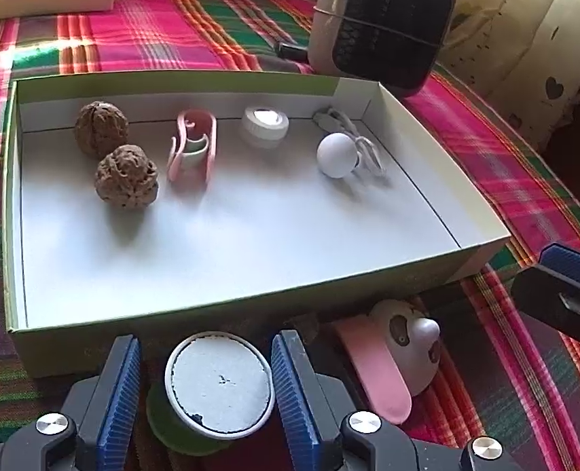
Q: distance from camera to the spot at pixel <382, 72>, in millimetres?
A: Roughly 333 millimetres
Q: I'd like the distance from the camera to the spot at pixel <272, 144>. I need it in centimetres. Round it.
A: Roughly 24 centimetres
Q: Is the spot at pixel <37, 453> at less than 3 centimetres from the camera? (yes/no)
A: No
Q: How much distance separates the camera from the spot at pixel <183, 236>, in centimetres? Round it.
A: Roughly 18 centimetres
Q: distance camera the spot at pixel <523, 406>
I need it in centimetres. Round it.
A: Roughly 19 centimetres
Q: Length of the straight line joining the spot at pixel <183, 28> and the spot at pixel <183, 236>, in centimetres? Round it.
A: Roughly 26 centimetres
